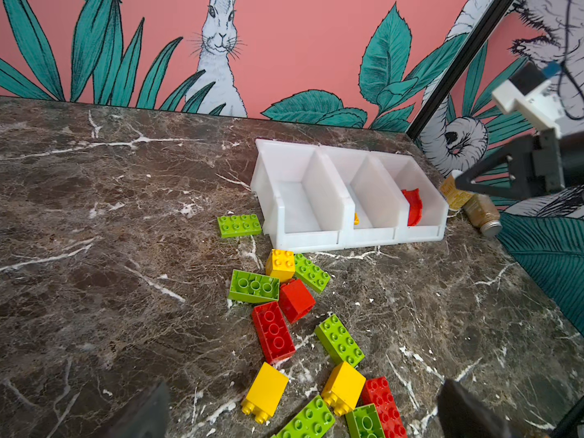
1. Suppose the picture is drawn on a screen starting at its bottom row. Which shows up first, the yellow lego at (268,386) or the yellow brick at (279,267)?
The yellow lego.
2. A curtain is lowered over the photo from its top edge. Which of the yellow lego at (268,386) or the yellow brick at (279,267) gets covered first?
The yellow brick.
